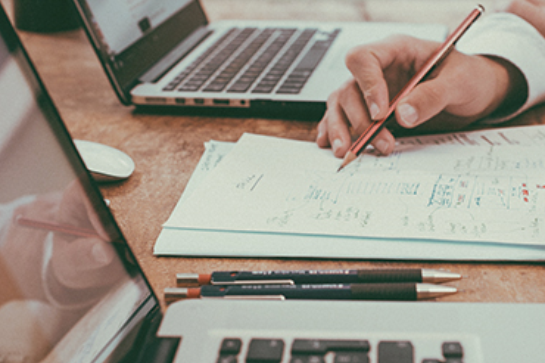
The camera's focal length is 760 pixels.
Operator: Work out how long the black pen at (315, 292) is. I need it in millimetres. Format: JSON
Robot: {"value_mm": 133}
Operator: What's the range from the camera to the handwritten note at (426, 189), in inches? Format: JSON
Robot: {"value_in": 16.9}
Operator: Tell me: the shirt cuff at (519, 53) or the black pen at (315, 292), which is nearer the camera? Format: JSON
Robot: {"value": "black pen"}
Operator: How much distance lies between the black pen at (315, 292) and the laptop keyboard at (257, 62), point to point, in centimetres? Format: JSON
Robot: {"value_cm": 29.7}
